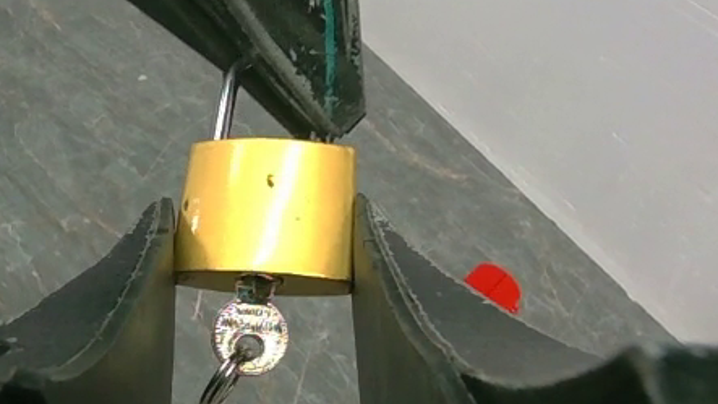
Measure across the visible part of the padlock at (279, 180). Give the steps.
Actual size: about 3.6 cm
Edges: (187, 175), (354, 185)
Size in pixels = sqrt((354 - 187)^2 + (185 - 175)^2) = 167 px
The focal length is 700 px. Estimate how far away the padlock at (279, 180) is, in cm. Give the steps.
Depth = focal length * actual size / size in pixels = 700 * 3.6 / 167 = 15.1 cm
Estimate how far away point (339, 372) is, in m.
0.452
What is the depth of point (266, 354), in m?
0.135
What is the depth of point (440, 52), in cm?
79.1
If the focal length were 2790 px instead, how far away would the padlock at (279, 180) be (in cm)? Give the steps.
Depth = focal length * actual size / size in pixels = 2790 * 3.6 / 167 = 60.1 cm
